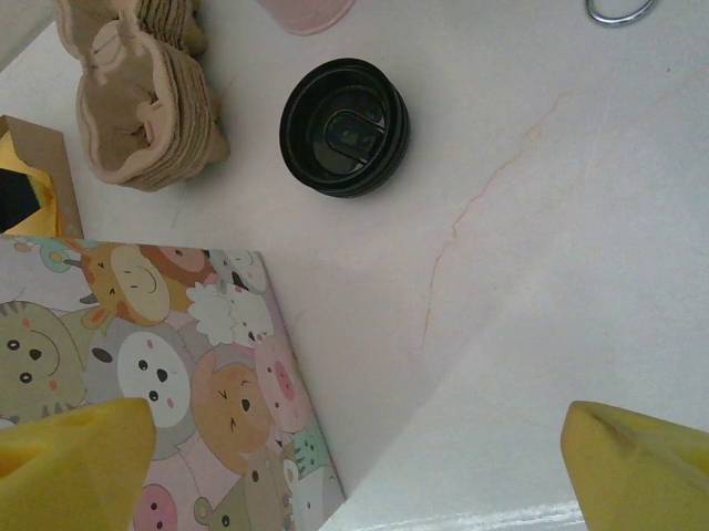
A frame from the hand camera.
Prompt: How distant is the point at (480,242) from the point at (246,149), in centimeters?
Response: About 21.6 cm.

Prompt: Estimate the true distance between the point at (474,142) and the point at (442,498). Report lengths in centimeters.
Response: About 24.1 cm.

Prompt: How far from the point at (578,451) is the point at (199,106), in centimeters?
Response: About 33.2 cm.

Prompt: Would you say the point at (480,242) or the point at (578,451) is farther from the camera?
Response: The point at (480,242).

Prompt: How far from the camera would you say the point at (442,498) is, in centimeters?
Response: About 29.1 cm.

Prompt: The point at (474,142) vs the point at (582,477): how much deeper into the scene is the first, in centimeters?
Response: About 20.5 cm.

